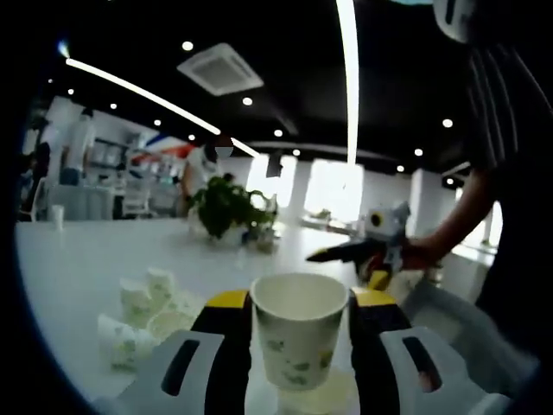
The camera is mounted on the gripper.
Which is nearer to us in this shot, point x=422, y=194 or the upright paper cup at x=299, y=328? Return JSON.
Answer: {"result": "upright paper cup at x=299, y=328"}
Please report the distance between the lens and point x=157, y=300. Report lengths in millimetres. A rough figure will do. Return JSON.
Answer: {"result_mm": 207}
Find the depth of point x=272, y=317. Report lengths in millimetres. A rough figure will do. Return JSON.
Answer: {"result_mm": 86}
Which is the more distant of point x=213, y=277 and point x=444, y=195? Return JSON.
Answer: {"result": "point x=444, y=195"}
How far is point x=243, y=88 beyond point x=180, y=335 as seen from the camera? Report lengths in millimetres. A rough figure will do. Return JSON.
Answer: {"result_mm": 2019}
